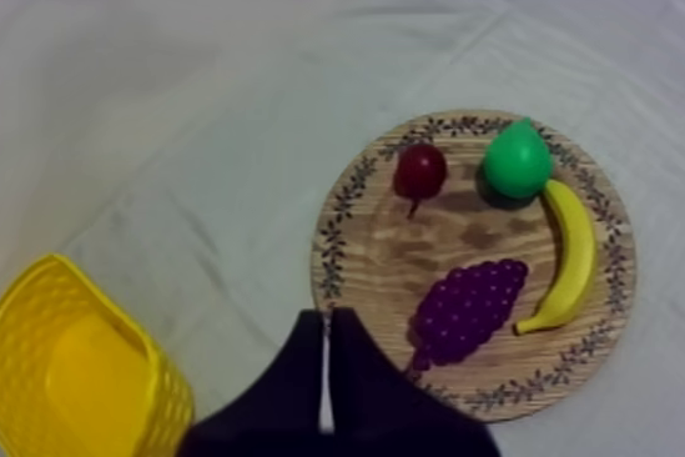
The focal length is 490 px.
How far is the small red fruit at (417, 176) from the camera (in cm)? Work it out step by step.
Real size ≈ 5.3 cm
Edge pixels: (399, 156), (434, 195)
Apparent size = √((434 − 399)² + (195 − 156)²) = 52 px
Distance = focal length × real size ÷ apparent size = 490 × 5.3 ÷ 52 = 49.9 cm
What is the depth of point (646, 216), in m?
0.42
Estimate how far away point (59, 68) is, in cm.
45.3
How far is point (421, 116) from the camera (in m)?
0.53
